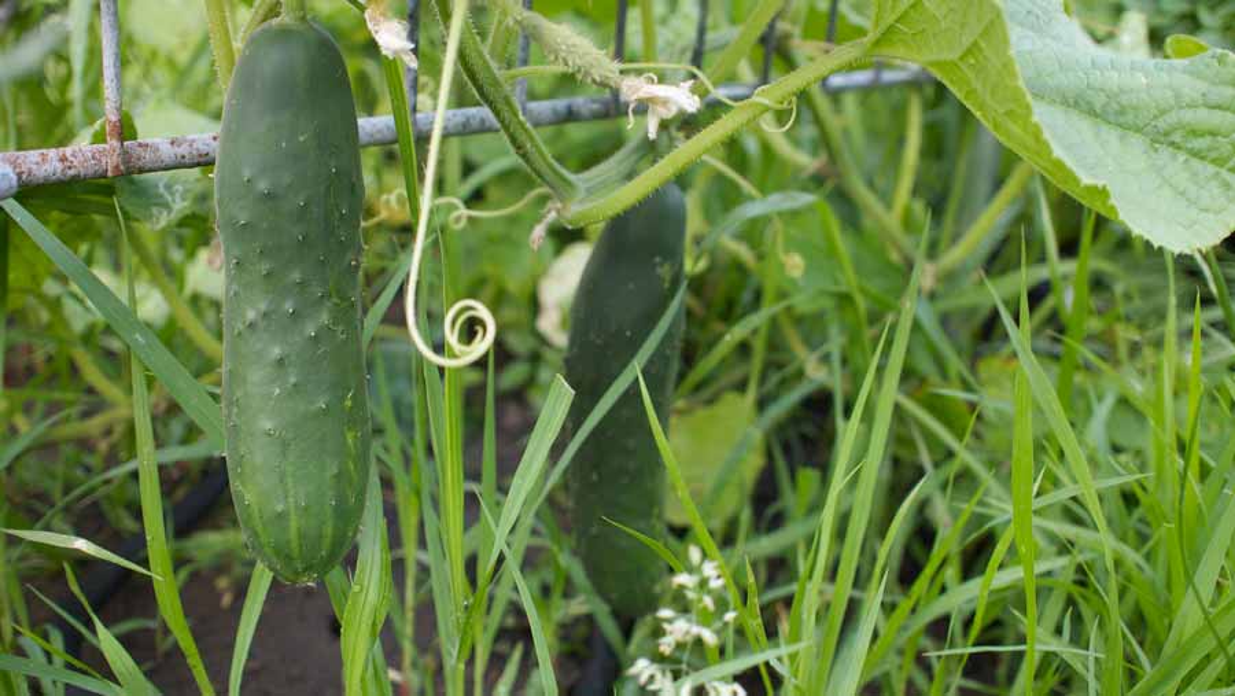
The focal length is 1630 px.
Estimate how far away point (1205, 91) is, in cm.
59.5
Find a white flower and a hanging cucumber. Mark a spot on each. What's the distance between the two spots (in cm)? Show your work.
White flower: pixel (659, 99), depth ≈ 59.5 cm
Hanging cucumber: pixel (292, 298), depth ≈ 56.2 cm
Gap across the image ≈ 14.7 cm
Depth gap = 59.5 − 56.2 = 3.3 cm
Total distance = √(gap across the image² + depth gap²) = √(14.7² + 3.3²) = 15.1 cm
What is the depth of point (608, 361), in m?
0.72
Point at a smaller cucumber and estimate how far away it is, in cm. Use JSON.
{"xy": [623, 430], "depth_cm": 73.3}
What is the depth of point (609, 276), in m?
0.72
